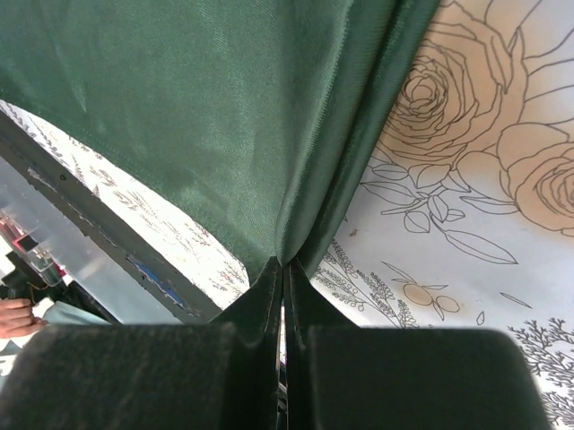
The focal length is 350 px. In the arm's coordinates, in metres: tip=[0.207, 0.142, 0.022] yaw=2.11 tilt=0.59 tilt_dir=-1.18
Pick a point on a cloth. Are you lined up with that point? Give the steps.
Cloth: at (244, 107)
Spot straight below the gripper: (300, 244)
Offset right in the picture ≈ -0.025 m
Offset up in the picture ≈ 0.059 m
Picture right, in the arm's axes = (cos(yaw), sin(yaw)) = (cos(2.11), sin(2.11)) = (-0.513, 0.858)
Picture up, in the arm's axes = (-sin(yaw), cos(yaw)) = (-0.858, -0.513)
Move = offset right × picture right + offset up × picture up = -0.025 × (-0.513, 0.858) + 0.059 × (-0.858, -0.513) = (-0.038, -0.052) m
Target = tip + move = (0.207, 0.142) + (-0.038, -0.052) = (0.169, 0.090) m
Distance to move = √((-0.038)² + (-0.052)²) = 0.064 m
Lined up (within 0.02 m)? 0.064 ≥ 0.02, so no
